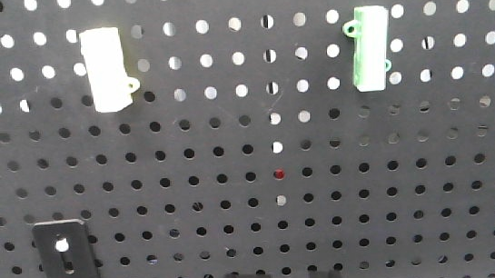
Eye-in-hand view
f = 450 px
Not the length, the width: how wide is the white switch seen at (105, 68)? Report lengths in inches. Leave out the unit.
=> 0.7
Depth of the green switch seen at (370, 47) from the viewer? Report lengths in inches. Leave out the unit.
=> 8.4
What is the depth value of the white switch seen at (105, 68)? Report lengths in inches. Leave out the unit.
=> 8.4
